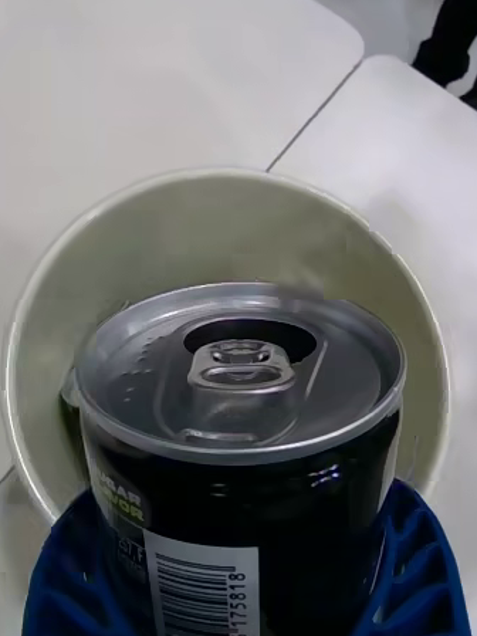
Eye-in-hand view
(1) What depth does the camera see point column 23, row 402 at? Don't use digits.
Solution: Twenty-four centimetres
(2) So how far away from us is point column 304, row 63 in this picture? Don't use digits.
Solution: Sixty-three centimetres
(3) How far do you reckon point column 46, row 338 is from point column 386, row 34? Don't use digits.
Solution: One hundred ninety-four centimetres
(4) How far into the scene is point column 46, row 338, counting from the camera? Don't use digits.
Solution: Twenty-eight centimetres
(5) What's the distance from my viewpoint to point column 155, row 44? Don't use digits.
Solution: Sixty centimetres
